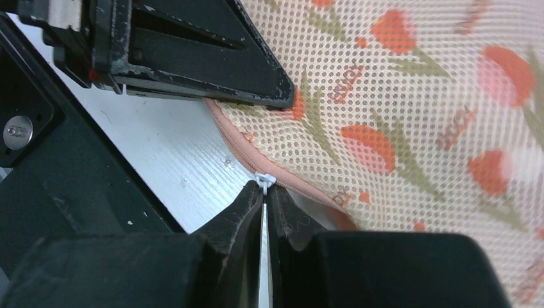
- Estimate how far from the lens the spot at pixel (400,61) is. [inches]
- The distance from the camera to the spot at pixel (400,61) is 5.4 inches.
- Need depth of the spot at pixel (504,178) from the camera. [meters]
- The estimated depth of the spot at pixel (504,178) from the camera is 0.126 meters.
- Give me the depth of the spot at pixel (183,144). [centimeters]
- The distance from the camera to the spot at pixel (183,144) is 21.3 centimeters.
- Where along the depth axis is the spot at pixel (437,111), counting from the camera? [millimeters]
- The spot at pixel (437,111) sits 130 millimeters from the camera.
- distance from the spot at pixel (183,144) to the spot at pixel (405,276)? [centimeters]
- The straight-line distance between the spot at pixel (183,144) and the spot at pixel (405,276) is 20.1 centimeters.
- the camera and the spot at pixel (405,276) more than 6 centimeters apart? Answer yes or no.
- No
